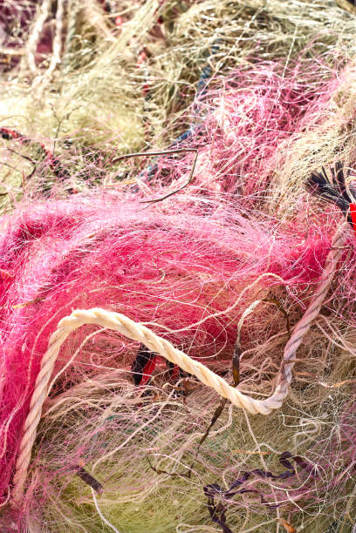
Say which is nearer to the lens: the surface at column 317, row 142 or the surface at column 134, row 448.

surface at column 134, row 448

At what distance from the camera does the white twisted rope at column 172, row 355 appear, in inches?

25.2

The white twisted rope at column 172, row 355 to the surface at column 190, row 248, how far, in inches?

4.8

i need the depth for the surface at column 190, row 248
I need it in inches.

28.8

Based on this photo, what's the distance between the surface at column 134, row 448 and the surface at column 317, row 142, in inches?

13.2

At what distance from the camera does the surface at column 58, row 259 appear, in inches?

28.1

